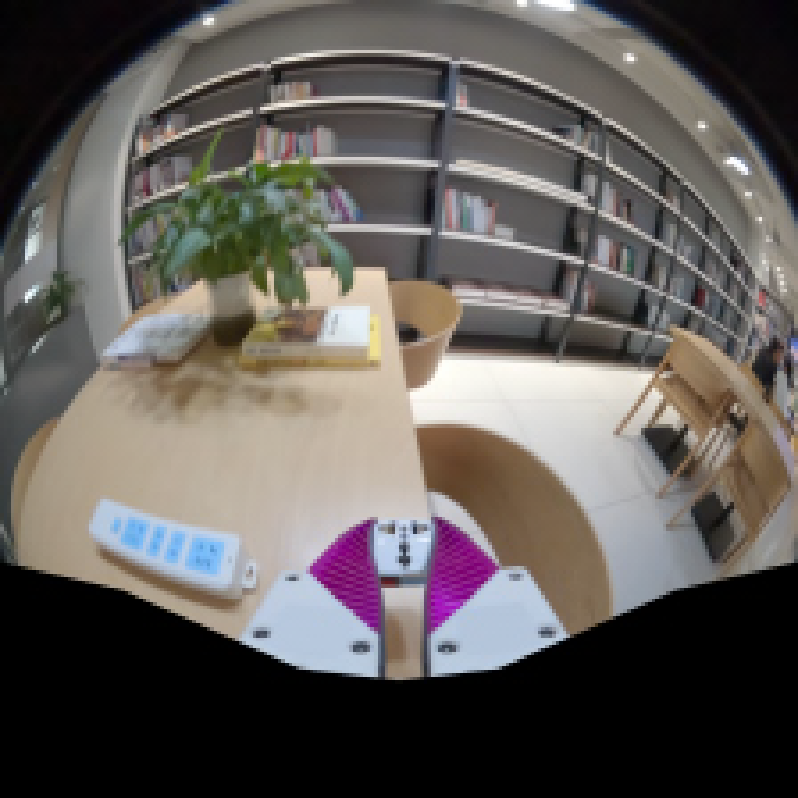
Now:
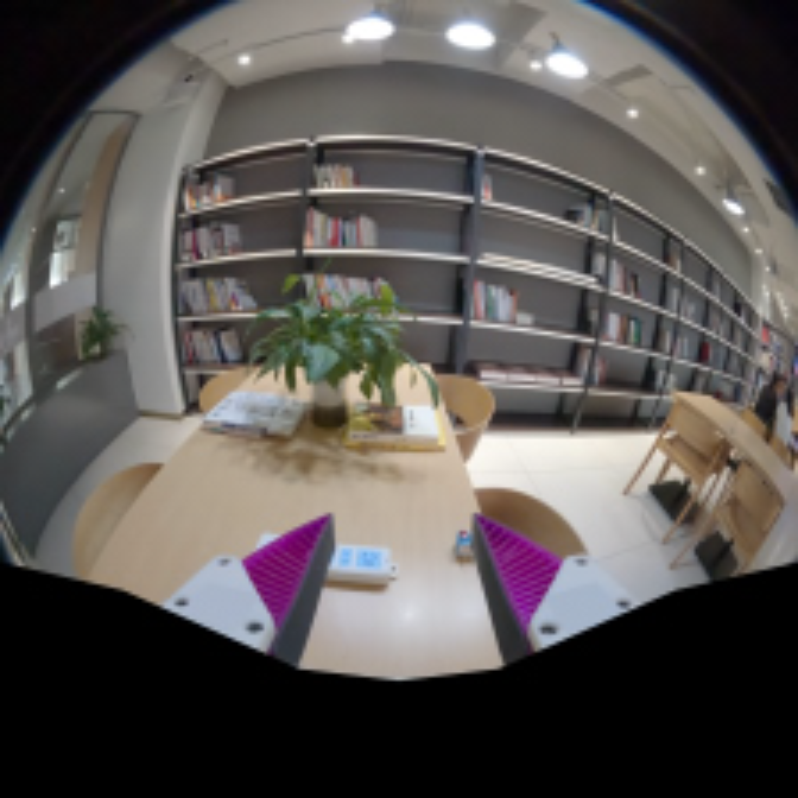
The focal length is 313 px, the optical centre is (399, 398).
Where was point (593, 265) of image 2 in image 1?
[582, 184]
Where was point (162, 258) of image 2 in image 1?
[113, 204]
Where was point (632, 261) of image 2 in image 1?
[626, 188]
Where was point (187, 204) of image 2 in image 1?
[140, 148]
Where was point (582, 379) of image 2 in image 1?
[568, 303]
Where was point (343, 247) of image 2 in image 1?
[296, 158]
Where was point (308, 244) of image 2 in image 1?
[258, 160]
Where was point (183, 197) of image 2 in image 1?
[136, 143]
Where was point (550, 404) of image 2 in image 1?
[532, 328]
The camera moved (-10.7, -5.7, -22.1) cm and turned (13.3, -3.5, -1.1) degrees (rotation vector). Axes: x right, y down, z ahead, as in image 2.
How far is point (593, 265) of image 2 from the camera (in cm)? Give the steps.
In image 1: (582, 184)
Lens distortion: too large to triangulate
Estimated depth: about 192.9 cm
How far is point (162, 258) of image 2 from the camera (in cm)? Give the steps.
In image 1: (113, 204)
Lens distortion: too large to triangulate
Estimated depth: about 159.6 cm
